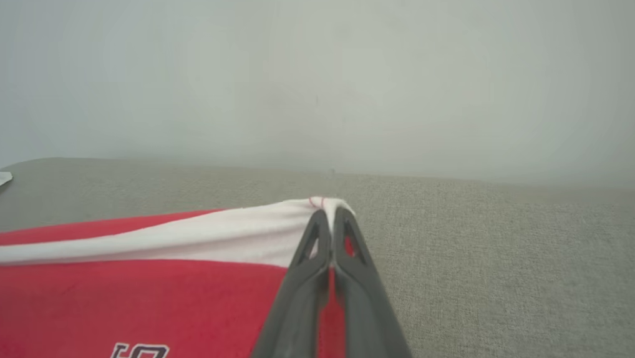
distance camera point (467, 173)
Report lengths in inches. Close to 17 in.
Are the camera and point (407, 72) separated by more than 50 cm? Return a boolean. False
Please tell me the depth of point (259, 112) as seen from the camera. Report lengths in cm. Approximately 50 cm.
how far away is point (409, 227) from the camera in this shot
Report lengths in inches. Its depth is about 10 in.
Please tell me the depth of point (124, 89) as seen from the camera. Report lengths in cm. The depth is 57 cm.
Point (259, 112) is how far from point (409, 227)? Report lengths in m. It comes to 0.34 m.
